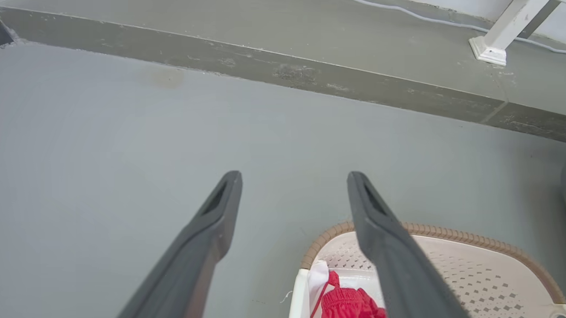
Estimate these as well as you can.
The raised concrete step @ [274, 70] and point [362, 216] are 49 centimetres apart.
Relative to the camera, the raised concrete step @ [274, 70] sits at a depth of 54 centimetres.
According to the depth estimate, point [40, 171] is 41 centimetres from the camera.
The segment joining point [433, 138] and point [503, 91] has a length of 18 centimetres.
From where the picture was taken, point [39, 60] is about 52 centimetres away.
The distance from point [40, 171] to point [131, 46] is 28 centimetres.
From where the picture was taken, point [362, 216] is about 9 centimetres away.
